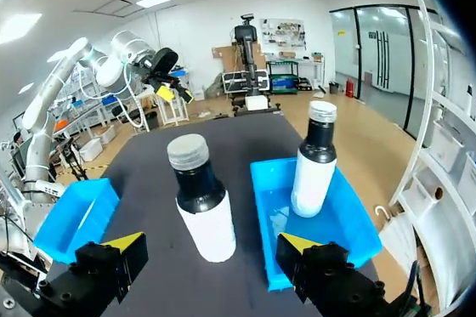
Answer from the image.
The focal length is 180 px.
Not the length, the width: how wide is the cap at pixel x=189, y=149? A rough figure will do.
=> It's about 0.04m across.
